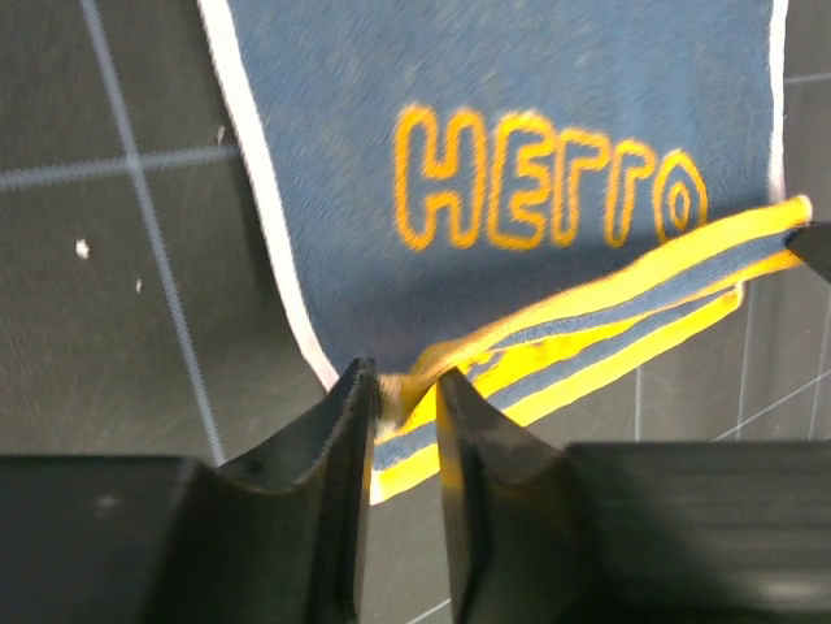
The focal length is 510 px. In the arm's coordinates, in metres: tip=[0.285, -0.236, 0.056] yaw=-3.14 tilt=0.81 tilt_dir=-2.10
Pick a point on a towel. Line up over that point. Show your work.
Towel: at (512, 191)
Going straight down, the gripper lands at: (356, 348)
Gap right in the picture ≈ 0.064 m
Gap up in the picture ≈ 0.055 m
Picture right, in the arm's axes = (cos(yaw), sin(yaw)) = (cos(-3.14), sin(-3.14)) = (-1.000, -0.002)
Picture up, in the arm's axes = (-sin(yaw), cos(yaw)) = (0.002, -1.000)
Move = gap right × picture right + gap up × picture up = 0.064 × (-1.000, -0.002) + 0.055 × (0.002, -1.000) = (-0.064, -0.055) m
New position = tip + move = (0.285, -0.236) + (-0.064, -0.055) = (0.221, -0.291) m
Distance to move = √((-0.064)² + (-0.055)²) = 0.084 m
Lined up to begin with (within 0.02 m)? 0.084 ≥ 0.02, so no
